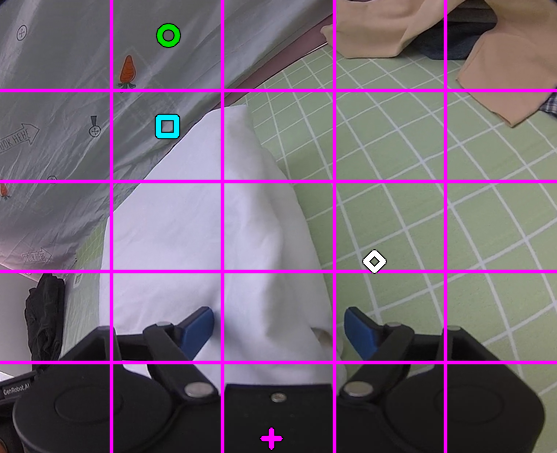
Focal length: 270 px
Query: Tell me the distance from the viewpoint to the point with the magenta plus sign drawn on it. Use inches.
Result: 1.6
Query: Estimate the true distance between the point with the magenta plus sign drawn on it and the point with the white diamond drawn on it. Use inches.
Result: 6.1
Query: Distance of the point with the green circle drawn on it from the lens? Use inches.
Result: 13.4
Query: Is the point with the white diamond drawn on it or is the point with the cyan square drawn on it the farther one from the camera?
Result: point with the cyan square drawn on it
